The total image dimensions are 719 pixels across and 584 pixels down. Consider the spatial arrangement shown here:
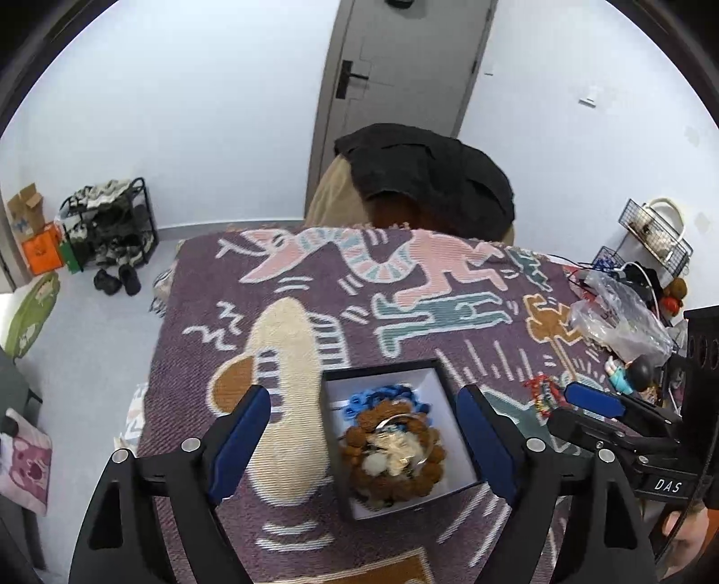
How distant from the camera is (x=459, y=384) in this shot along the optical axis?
29.0cm

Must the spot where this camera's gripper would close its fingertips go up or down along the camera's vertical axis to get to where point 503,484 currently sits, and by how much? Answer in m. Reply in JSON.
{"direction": "down", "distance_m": 0.019}

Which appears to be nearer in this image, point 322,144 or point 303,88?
point 303,88

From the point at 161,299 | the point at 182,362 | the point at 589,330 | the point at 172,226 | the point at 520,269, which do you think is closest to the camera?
the point at 182,362

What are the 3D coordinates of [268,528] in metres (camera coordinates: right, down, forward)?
(-0.073, 0.169, 0.158)

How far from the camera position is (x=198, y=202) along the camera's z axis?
137.7 centimetres

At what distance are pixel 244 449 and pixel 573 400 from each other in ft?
0.772

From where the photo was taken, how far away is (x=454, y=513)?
0.190m

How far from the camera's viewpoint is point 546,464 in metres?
0.060

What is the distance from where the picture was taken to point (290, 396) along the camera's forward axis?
245 millimetres

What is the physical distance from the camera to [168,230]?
1430mm

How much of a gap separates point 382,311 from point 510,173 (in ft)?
4.119

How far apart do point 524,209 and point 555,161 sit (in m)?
0.293

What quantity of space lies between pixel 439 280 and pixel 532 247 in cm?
95.3

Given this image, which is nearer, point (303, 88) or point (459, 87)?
point (303, 88)

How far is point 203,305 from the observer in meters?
0.290

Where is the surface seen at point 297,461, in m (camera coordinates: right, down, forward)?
(-0.054, 0.125, 0.205)

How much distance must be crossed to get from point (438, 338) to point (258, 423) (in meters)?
0.269

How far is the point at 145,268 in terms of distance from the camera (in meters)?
1.277

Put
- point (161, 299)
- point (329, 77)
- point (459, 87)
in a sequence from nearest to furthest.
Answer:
point (161, 299) < point (329, 77) < point (459, 87)

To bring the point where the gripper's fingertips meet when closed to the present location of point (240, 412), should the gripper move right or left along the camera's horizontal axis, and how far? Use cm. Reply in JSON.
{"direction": "left", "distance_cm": 4.5}

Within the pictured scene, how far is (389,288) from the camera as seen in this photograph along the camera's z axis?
1.241ft

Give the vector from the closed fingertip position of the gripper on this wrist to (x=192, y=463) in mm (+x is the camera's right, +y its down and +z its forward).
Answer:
(-51, 10, -68)

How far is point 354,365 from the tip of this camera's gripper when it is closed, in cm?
15.5

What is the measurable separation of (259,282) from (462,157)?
1.924 ft

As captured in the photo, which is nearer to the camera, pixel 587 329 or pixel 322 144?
pixel 587 329

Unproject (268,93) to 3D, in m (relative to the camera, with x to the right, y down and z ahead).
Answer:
(-0.484, -1.132, 1.038)
